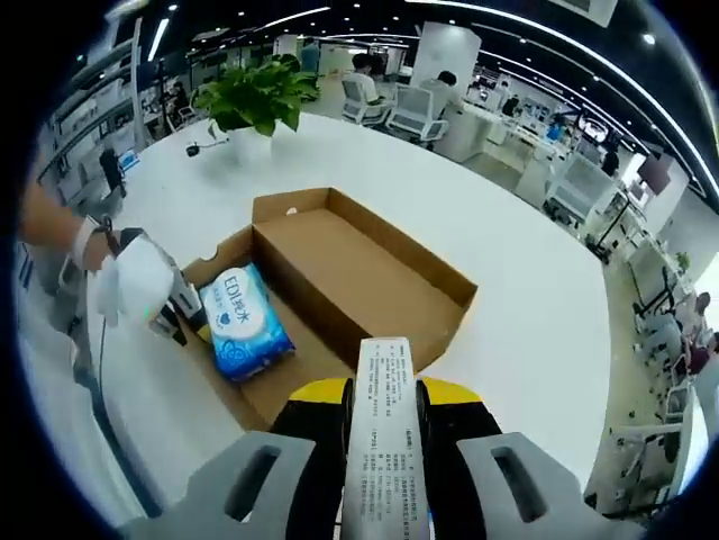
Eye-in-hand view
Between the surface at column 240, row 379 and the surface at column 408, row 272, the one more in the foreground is the surface at column 240, row 379.
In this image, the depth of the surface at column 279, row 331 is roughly 25.8 cm.
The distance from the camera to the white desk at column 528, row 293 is 41.3 cm.
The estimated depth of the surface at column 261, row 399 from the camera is 24.1 cm.
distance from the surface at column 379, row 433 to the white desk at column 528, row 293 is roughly 46.0 cm
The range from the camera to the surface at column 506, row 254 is 47.7 cm.
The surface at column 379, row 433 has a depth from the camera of 7.5 cm.
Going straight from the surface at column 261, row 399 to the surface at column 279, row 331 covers 9.5 cm.
